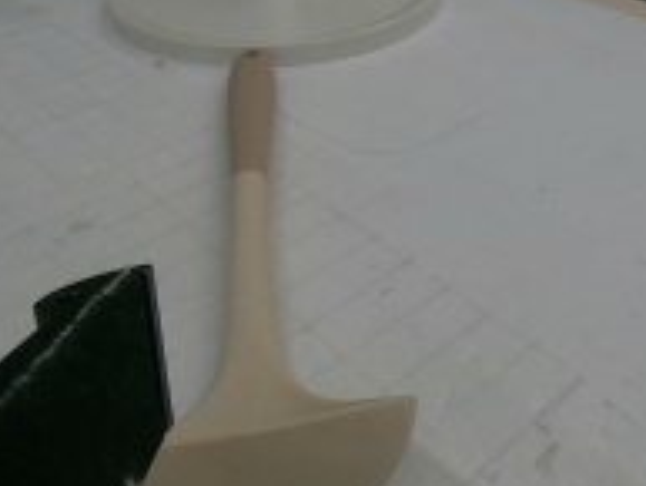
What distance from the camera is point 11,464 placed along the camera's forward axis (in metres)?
0.068

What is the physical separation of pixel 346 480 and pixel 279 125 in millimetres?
225

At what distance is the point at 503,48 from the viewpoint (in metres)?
0.405

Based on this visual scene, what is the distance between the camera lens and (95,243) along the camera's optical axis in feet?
0.952

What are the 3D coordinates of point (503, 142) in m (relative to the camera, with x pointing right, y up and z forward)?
(0.083, 0.046, 0.327)

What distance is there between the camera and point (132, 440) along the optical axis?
0.290ft

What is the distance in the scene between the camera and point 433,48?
16.14 inches

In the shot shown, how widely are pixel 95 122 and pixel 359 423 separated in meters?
0.258

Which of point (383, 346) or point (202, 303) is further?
point (202, 303)

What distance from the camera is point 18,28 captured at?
0.463 metres

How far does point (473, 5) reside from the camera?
0.457m

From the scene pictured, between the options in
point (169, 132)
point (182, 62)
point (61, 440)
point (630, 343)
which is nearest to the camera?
point (61, 440)

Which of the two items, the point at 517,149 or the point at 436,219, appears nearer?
the point at 436,219

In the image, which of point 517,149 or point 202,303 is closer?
point 202,303

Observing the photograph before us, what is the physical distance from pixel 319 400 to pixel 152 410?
0.414ft

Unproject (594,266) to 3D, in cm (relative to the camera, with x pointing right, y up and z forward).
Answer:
(9.9, -0.8, 25.6)

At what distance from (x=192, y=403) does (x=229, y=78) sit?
0.634 feet

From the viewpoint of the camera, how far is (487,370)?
0.223 meters

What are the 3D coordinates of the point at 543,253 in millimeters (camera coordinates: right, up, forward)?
(83, -4, 265)

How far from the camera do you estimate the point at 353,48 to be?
40.4 cm

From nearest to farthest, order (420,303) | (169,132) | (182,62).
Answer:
(420,303)
(169,132)
(182,62)

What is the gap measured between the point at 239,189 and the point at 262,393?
9.5 cm

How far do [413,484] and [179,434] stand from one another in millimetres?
68
